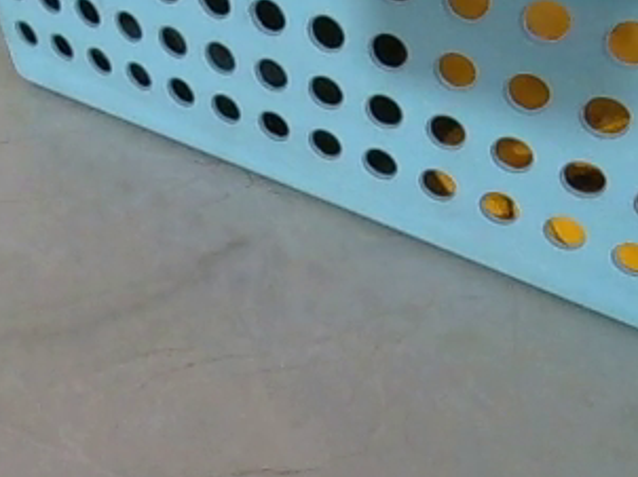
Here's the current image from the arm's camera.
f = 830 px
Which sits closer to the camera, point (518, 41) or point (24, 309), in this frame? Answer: point (518, 41)
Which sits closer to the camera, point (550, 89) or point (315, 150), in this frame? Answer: point (550, 89)
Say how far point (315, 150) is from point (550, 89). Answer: approximately 2.6 in
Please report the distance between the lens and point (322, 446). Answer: approximately 7.0 in
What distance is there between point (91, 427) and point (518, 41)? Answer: approximately 4.6 in
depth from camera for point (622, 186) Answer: approximately 7.0 in
